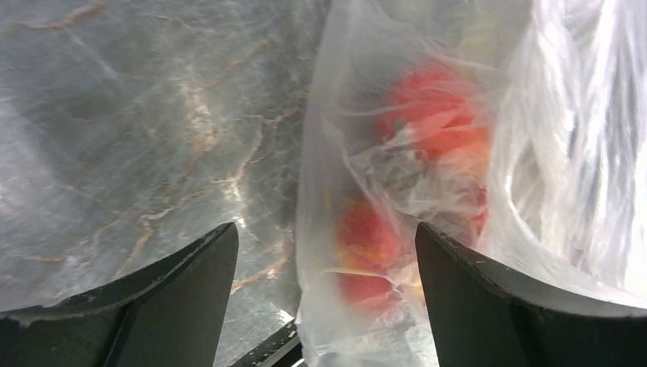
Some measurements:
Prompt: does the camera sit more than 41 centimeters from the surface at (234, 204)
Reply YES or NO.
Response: NO.

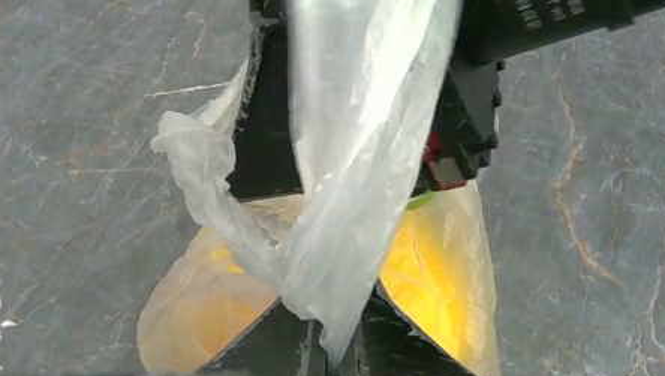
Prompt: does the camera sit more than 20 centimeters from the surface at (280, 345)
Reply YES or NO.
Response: NO.

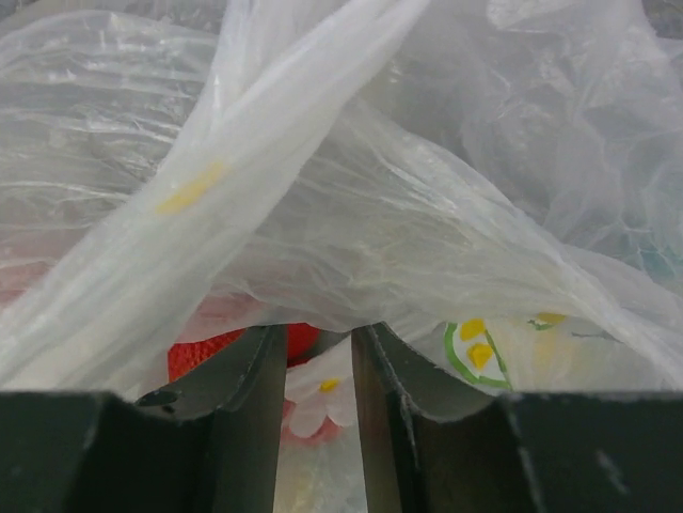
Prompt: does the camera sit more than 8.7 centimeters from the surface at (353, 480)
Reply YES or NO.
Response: YES.

